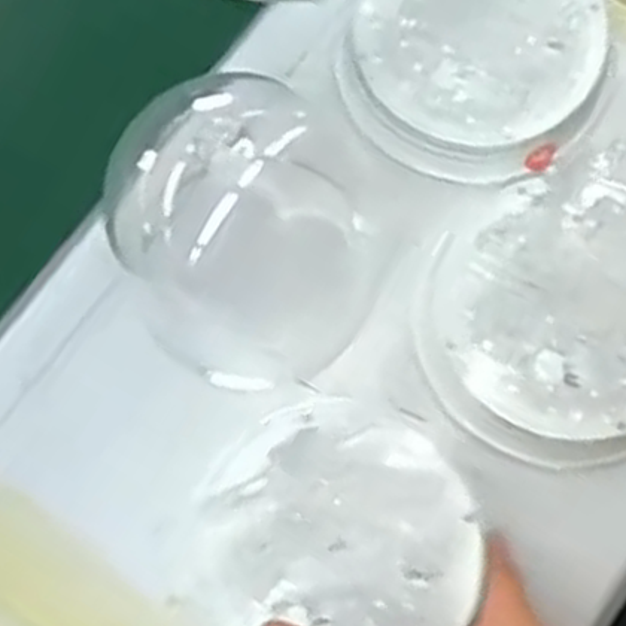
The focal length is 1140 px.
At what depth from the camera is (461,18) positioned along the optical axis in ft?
1.990

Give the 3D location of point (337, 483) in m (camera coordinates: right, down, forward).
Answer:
(0.012, 0.082, 0.546)

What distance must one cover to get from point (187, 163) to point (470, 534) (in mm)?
220

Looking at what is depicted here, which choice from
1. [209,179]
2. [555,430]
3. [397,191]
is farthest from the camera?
[397,191]

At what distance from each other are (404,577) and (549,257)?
17.2 cm

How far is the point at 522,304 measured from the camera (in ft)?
1.842

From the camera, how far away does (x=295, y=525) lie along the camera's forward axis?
0.537 metres

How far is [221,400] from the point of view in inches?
23.54

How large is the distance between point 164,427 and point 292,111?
0.186 metres

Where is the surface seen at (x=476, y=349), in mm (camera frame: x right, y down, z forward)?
(81, 18, 568)

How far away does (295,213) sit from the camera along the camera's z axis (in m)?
0.619

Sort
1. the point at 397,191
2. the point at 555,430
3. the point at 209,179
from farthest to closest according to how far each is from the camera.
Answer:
the point at 397,191, the point at 555,430, the point at 209,179

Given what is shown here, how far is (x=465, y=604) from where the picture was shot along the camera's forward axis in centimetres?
53.8

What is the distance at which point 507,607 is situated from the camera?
1.712ft

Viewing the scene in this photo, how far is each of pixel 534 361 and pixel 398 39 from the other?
19.2 centimetres

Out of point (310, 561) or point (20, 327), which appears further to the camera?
point (20, 327)

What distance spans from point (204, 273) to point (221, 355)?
4.5 cm

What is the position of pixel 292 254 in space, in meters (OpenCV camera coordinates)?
(-0.011, -0.032, 0.615)

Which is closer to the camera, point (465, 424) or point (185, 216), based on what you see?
point (185, 216)

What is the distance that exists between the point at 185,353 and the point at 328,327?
3.04 inches

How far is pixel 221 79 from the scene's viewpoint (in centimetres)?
52.1

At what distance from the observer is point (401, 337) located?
60.9 centimetres
